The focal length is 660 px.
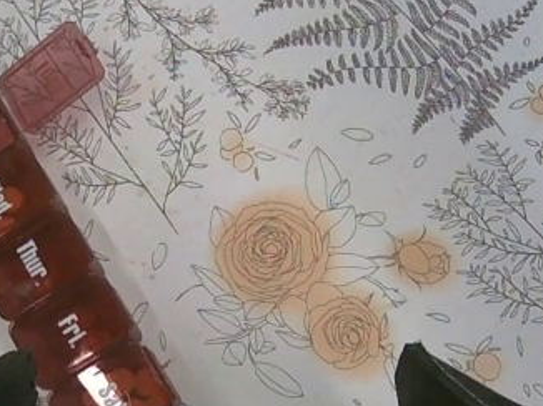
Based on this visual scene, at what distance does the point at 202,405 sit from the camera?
0.768 ft

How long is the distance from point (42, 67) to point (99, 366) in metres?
0.11

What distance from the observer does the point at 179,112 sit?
0.878 feet

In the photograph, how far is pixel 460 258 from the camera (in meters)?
0.25

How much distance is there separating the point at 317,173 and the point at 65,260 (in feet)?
0.33

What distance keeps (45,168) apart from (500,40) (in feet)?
0.62

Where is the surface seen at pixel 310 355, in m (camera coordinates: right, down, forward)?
(0.014, 0.056, 0.239)

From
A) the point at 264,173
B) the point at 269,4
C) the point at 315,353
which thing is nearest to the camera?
the point at 315,353

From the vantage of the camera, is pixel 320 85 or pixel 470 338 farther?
pixel 320 85

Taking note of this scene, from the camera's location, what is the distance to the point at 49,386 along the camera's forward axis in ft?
0.71

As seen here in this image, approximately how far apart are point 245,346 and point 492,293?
9.3 centimetres

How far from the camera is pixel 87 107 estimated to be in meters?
0.27

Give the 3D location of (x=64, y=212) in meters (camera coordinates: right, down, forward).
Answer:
(-0.076, 0.003, 0.236)

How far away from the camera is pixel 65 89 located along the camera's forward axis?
0.789 feet

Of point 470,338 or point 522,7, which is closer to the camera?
point 470,338

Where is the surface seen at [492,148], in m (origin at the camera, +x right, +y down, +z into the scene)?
(0.084, -0.020, 0.262)

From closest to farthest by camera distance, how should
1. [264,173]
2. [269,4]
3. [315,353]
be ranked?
[315,353] < [264,173] < [269,4]

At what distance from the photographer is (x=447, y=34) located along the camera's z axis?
0.906 ft

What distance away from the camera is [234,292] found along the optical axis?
0.808 feet

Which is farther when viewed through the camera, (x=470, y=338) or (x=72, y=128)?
(x=72, y=128)

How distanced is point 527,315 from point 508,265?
19mm

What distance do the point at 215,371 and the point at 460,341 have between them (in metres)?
0.09

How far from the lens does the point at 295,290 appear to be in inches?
9.70
